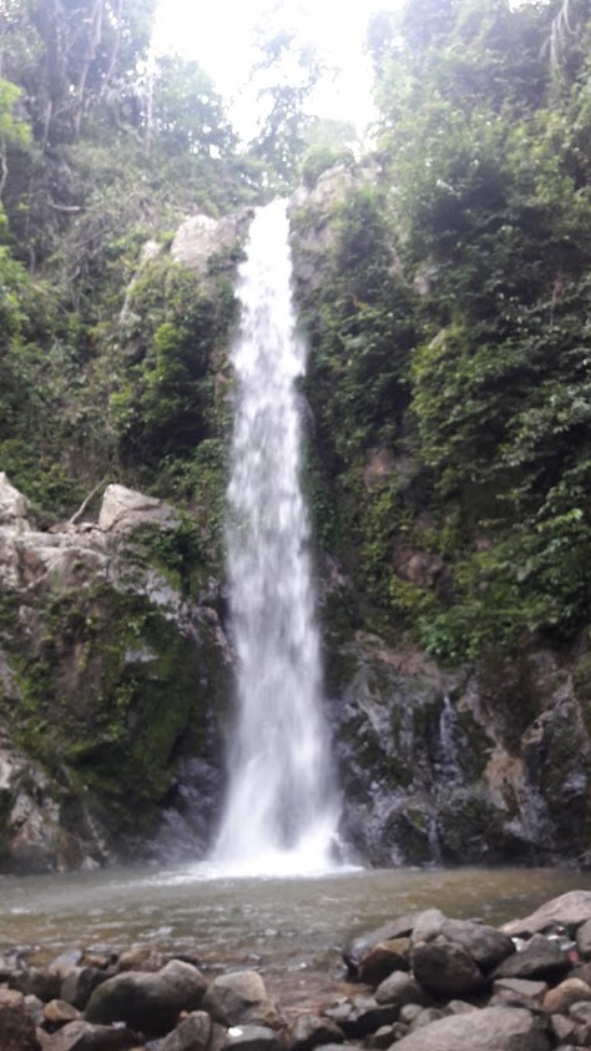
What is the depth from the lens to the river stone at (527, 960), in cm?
453.1
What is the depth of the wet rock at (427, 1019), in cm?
415.6
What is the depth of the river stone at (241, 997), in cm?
428.1
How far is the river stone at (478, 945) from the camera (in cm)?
471.1
